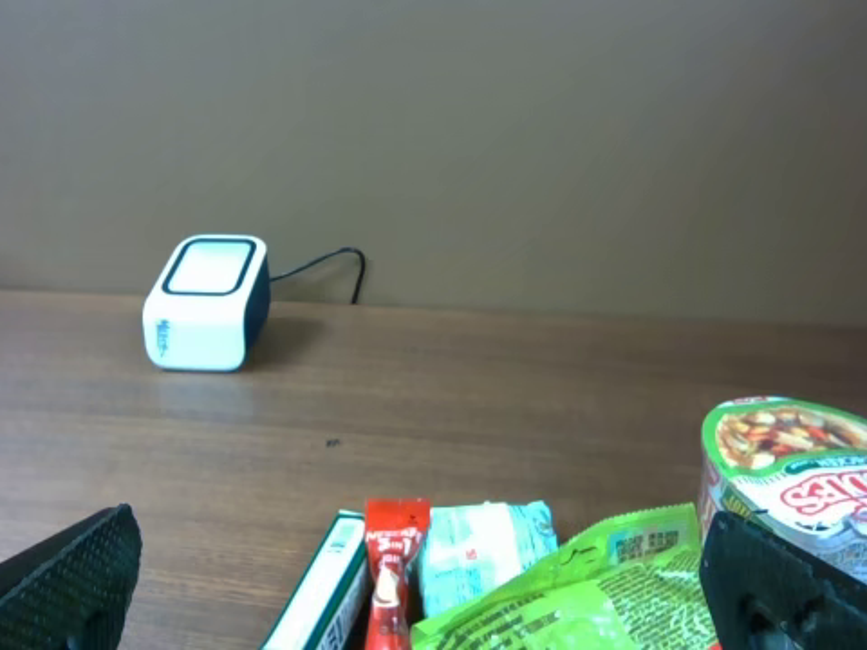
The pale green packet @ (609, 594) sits 17.2 centimetres from the gripper's fingertips.
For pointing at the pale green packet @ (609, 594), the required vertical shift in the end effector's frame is down.
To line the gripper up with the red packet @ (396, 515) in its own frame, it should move 1.3 centimetres to the left and 14.4 centimetres down.
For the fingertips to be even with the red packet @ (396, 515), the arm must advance 16.1 centimetres.
